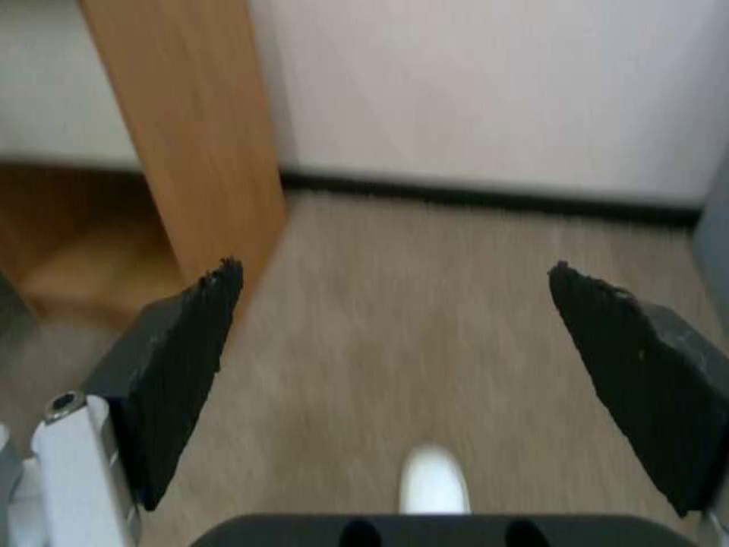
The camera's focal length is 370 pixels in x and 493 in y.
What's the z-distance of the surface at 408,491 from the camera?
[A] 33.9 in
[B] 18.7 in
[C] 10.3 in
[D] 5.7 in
B
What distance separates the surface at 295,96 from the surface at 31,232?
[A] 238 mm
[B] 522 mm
B
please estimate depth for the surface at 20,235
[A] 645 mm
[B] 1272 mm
A
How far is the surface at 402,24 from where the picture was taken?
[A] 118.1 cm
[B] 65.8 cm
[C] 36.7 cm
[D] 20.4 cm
B
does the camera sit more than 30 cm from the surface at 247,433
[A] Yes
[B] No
A
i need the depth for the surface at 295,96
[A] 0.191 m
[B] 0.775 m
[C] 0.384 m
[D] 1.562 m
B
